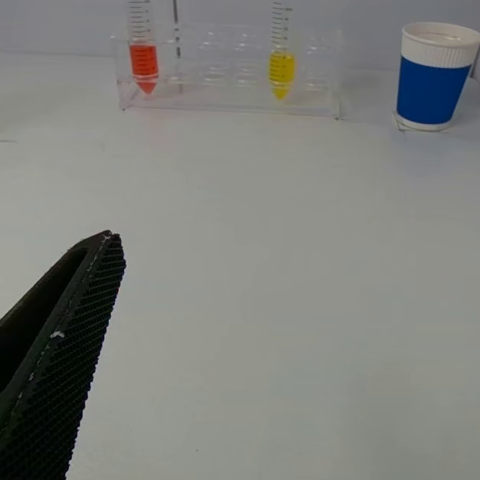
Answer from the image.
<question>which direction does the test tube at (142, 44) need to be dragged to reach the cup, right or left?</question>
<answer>right</answer>
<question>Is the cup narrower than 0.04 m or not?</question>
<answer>no</answer>
